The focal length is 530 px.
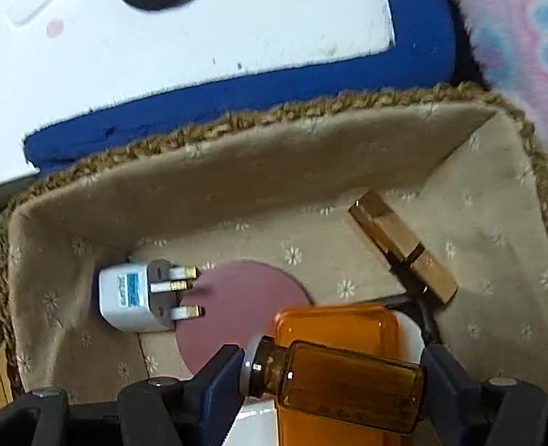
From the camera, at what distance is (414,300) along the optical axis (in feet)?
0.910

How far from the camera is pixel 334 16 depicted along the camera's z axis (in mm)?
248

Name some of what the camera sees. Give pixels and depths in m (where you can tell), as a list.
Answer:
- translucent orange plastic box (324, 331)
- white three-pin plug adapter (133, 294): 0.253 m
- pale wooden clothespin (402, 253): 0.271 m
- dusty-pink flat disc (254, 294): 0.281 m

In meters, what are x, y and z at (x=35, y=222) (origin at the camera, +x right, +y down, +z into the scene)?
(-0.104, -0.001, 0.215)

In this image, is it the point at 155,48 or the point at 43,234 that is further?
the point at 155,48

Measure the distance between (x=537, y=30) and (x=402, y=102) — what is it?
7.1 cm

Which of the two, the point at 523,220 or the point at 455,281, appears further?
the point at 455,281

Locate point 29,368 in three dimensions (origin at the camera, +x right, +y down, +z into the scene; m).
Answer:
(-0.108, 0.062, 0.209)

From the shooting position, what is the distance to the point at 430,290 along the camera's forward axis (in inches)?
10.76

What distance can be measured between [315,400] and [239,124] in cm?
11.3

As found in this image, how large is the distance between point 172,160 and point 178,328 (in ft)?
0.361

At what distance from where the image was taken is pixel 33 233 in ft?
0.706

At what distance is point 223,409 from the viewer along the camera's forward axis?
0.119 m

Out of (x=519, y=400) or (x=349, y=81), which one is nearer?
(x=519, y=400)

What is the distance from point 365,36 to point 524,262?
13.1cm

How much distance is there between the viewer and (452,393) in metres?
0.109

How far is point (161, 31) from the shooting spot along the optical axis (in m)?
0.251

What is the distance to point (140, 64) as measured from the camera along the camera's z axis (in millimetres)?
250
